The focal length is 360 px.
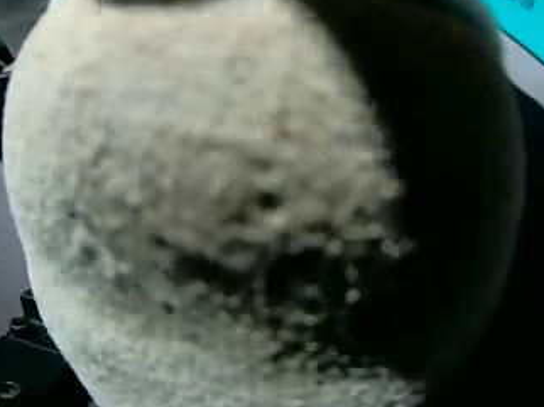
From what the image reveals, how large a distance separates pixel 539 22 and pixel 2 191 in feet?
1.667

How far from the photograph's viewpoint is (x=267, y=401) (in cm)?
4.2

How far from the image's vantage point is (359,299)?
3.7 centimetres

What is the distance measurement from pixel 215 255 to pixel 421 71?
1.13 inches

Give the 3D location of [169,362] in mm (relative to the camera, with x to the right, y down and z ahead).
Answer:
(-13, 21, 42)

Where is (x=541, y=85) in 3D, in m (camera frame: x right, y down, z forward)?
(0.251, -0.097, 0.248)

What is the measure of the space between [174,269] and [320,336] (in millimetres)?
18

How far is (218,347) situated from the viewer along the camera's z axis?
0.041m

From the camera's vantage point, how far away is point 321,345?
3.9cm

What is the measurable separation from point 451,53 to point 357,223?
21 mm

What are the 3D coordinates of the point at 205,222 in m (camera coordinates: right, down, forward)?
(-0.007, 0.002, 0.036)

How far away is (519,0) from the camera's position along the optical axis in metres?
0.297

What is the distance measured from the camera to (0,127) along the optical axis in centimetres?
23.2

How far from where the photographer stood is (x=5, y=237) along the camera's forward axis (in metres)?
0.152

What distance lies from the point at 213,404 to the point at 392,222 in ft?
0.110

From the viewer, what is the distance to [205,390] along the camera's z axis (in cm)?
4.2

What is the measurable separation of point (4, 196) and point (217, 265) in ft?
0.685

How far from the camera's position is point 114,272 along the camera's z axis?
40mm
